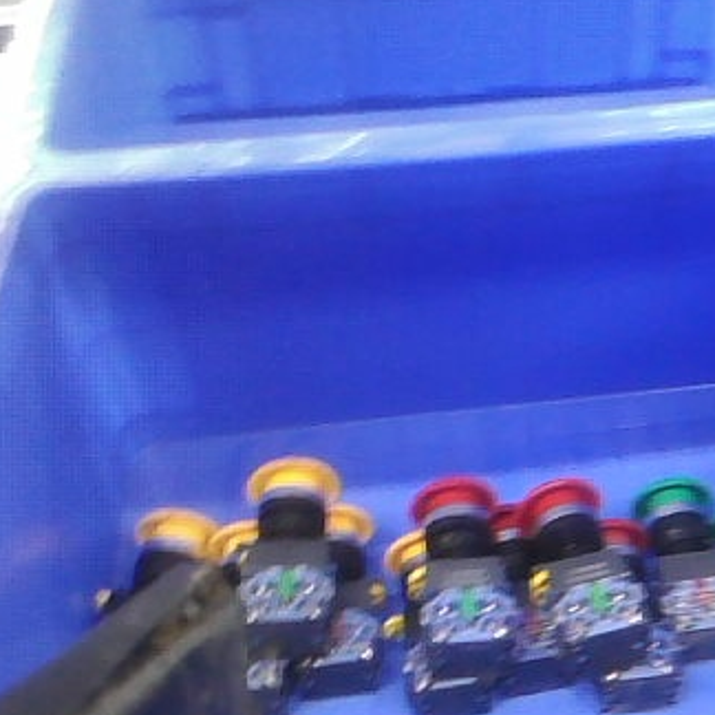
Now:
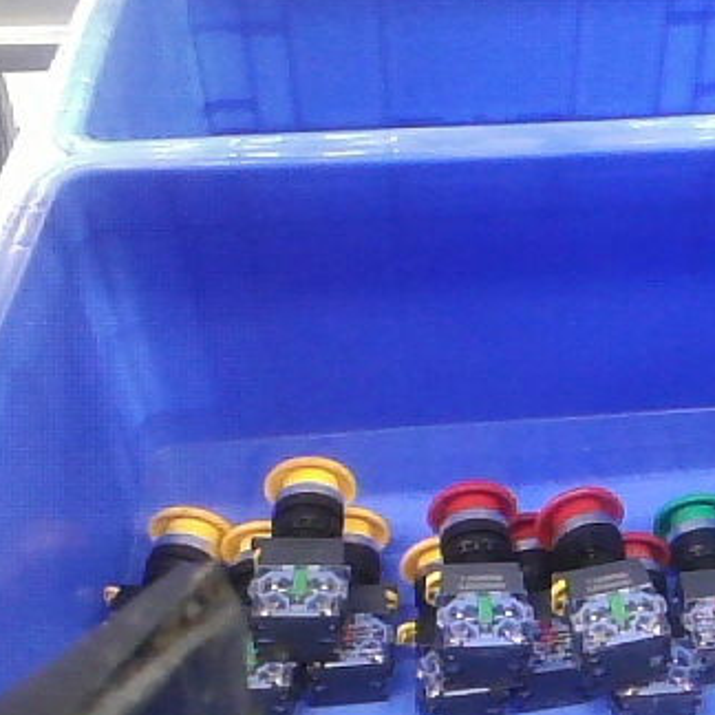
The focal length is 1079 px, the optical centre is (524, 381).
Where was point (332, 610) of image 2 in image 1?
[319, 609]
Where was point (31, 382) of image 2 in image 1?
[11, 405]
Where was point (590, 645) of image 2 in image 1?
[572, 636]
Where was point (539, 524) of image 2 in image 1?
[519, 514]
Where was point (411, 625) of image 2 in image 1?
[398, 619]
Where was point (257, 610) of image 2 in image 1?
[246, 612]
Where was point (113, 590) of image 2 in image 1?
[105, 594]
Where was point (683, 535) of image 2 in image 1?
[660, 518]
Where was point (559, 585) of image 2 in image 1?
[540, 577]
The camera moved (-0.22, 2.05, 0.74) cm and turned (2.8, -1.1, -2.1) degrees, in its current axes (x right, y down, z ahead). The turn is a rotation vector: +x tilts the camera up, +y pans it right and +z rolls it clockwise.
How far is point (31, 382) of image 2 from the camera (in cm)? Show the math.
Match in image 1: (11, 405)
Lens distortion: small
Corrected for the turn = (11, 405) rotated by (-2.8, 1.1, 2.1) degrees = (34, 439)
Parallax in y = 439 − 382 = 57 px
Pixels from centre = 439 − 381 = 58 px
Depth = (focal length × move down − pixels from centre × move ahead) ÷ parallax = (1079 × 2.05 − 58 × 0.74) ÷ 57 = (2211.95 − 42.92) ÷ 57 = 2169.03 ÷ 57 = 38.1 cm
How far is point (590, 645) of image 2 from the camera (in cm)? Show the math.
Match in image 1: (572, 636)
Lens distortion: small
Corrected for the turn = (572, 636) rotated by (-2.8, 1.1, 2.1) degrees = (583, 695)
Parallax in y = 695 − 645 = 50 px
Pixels from centre = 695 − 381 = 314 px
Depth = (focal length × move down − pixels from centre × move ahead) ÷ parallax = (1079 × 2.05 − 314 × 0.74) ÷ 50 = (2211.95 − 232.36) ÷ 50 = 1979.59 ÷ 50 = 39.6 cm
